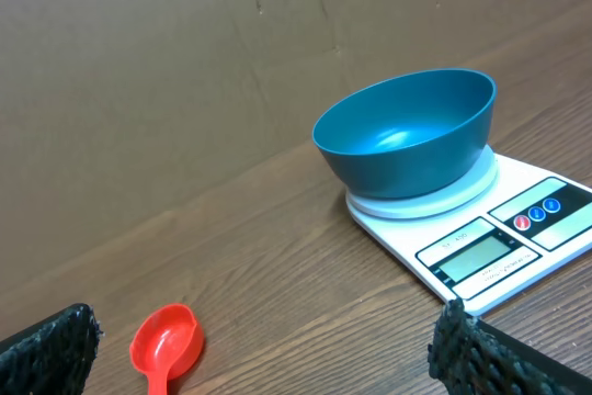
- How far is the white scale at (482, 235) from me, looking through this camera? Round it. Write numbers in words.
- Twenty-eight centimetres.
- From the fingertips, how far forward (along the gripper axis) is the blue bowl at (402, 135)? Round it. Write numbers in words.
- Thirty-three centimetres.
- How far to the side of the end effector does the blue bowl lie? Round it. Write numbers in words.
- Fifteen centimetres right.
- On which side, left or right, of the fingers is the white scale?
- Right.
